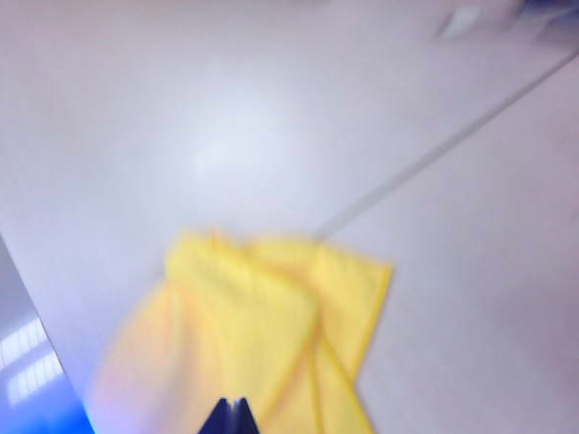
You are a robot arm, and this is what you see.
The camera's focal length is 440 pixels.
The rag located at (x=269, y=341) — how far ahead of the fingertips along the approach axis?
Still 0.151 meters.
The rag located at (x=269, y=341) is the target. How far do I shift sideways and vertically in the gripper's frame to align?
Move 0.003 meters right and 0.134 meters down.
